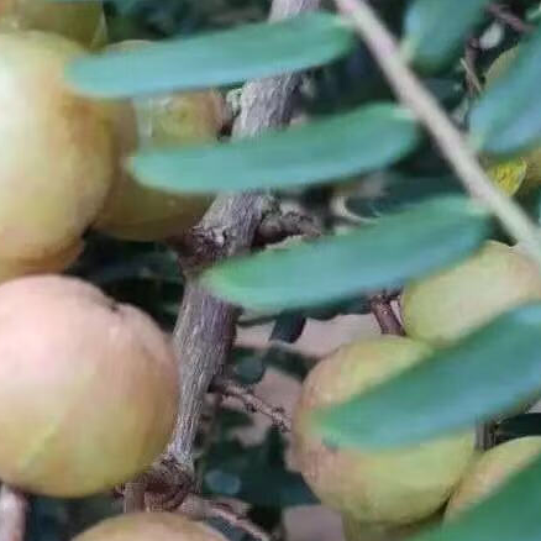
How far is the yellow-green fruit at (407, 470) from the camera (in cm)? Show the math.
Edges: (384, 335), (384, 525)
Actual size ≈ 2.2 cm
Apparent size = 525 - 335 = 190 px
Focal length ≈ 1390 px
Distance from the camera = focal length * actual size / apparent size = 1390 * 2.2 / 190 = 16.1 cm
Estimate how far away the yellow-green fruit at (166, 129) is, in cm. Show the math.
Edges: (181, 91), (147, 241)
Actual size ≈ 1.7 cm
Apparent size = sqrt((181 - 147)^2 + (241 - 91)^2) = 154 px
Distance from the camera = focal length * actual size / apparent size = 1390 * 1.7 / 154 = 15.3 cm
